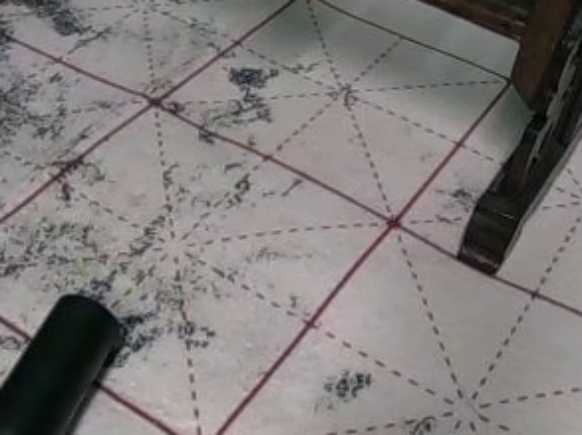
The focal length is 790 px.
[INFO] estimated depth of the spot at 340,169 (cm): 27
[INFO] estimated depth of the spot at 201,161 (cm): 27
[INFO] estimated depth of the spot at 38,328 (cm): 22
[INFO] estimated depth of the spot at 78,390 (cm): 19
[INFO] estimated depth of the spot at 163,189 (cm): 26
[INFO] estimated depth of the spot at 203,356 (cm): 21
